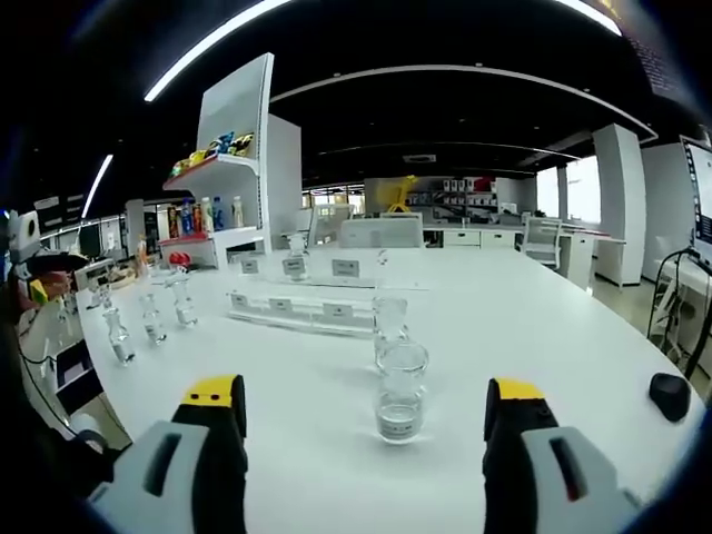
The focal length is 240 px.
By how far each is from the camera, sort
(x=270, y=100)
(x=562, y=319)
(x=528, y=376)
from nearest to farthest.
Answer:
1. (x=528, y=376)
2. (x=562, y=319)
3. (x=270, y=100)

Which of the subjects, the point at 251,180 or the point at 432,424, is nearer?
the point at 432,424

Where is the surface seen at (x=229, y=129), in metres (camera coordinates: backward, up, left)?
(-1.125, 0.887, 0.868)

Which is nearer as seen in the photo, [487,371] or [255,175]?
[487,371]

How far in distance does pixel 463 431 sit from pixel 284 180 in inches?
143.09

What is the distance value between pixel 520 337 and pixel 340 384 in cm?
28.3

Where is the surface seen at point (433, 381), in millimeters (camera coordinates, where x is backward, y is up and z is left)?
(-250, -134, -81)

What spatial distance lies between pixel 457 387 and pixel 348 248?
1.105 meters

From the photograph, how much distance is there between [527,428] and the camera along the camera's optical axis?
5.2 centimetres

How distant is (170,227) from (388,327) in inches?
60.58

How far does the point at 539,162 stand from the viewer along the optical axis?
14.038 ft

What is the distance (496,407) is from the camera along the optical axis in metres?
0.073

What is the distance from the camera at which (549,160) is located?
3.969 m

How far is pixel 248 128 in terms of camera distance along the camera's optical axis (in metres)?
1.081

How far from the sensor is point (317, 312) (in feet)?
1.265

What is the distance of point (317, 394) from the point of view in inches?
9.35

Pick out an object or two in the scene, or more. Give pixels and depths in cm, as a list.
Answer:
- white table (534, 323): 34.1 cm
- reagent bottles (399, 391): 15.5 cm
- reagent rack (292, 313): 39.9 cm
- white display shelf (228, 167): 98.9 cm

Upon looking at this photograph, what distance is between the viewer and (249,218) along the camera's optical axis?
3.904 feet
